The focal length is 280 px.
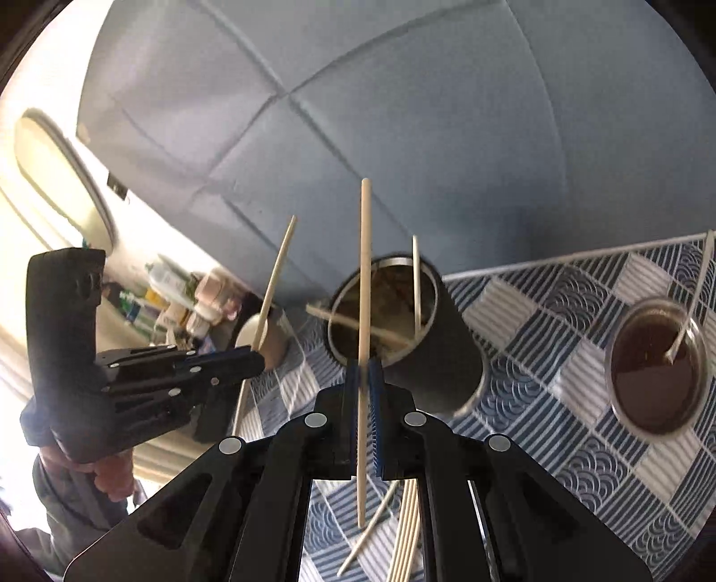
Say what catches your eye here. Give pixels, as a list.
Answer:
- checked cloth (581, 470)
- spoon (674, 348)
- cup (402, 331)

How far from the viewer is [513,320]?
0.30 meters

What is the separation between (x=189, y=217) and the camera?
0.40 m

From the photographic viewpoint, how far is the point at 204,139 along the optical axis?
0.25 m

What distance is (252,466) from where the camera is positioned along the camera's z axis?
0.06 meters

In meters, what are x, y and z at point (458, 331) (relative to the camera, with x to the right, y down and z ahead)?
(0.080, 0.026, 0.208)

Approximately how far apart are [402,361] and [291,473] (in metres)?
0.13

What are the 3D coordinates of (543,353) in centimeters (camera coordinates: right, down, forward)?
(20.7, 6.2, 25.1)

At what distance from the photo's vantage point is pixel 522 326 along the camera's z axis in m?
0.28

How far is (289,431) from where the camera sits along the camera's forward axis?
0.239 feet

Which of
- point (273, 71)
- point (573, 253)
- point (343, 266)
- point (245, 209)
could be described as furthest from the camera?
point (343, 266)

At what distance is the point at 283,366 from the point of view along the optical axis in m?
0.49

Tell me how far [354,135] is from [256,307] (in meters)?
0.46

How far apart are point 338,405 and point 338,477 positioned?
0.086ft

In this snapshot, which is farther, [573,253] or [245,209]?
[245,209]

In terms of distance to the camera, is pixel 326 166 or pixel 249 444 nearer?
pixel 249 444

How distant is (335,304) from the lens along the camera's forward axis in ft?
0.81

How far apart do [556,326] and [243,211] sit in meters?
0.43
